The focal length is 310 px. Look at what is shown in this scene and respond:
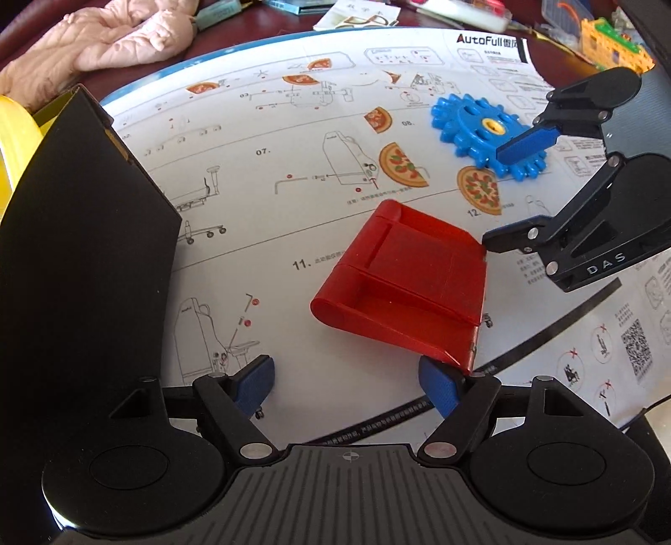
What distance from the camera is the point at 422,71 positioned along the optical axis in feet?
1.008

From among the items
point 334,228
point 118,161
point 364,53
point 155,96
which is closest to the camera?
point 118,161

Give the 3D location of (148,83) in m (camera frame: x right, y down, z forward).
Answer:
(-0.261, -0.262, 0.281)

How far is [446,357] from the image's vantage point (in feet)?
0.418

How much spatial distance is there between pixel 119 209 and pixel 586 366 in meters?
0.301

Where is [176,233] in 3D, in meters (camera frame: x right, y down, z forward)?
(-0.104, -0.031, 0.166)

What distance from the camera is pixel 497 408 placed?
3.32 inches

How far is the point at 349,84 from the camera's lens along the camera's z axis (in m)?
0.280

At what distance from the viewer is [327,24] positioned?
1.284 ft

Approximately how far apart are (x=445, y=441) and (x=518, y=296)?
164 mm

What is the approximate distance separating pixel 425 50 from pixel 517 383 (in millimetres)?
416

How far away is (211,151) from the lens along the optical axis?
22.7cm

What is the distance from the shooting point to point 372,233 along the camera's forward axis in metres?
0.161

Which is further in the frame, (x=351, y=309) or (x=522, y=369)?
(x=522, y=369)

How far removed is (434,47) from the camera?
0.334 meters

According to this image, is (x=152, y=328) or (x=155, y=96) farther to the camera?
(x=155, y=96)

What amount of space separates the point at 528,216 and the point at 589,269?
0.134 m

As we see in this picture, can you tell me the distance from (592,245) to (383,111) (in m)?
0.224

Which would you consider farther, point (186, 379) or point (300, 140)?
point (300, 140)

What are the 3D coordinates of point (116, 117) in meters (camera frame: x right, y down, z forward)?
(-0.271, -0.196, 0.250)

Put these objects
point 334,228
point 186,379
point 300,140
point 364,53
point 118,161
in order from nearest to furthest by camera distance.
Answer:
point 118,161, point 186,379, point 334,228, point 300,140, point 364,53

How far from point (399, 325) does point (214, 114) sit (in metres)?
0.261

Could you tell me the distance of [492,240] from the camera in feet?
0.583
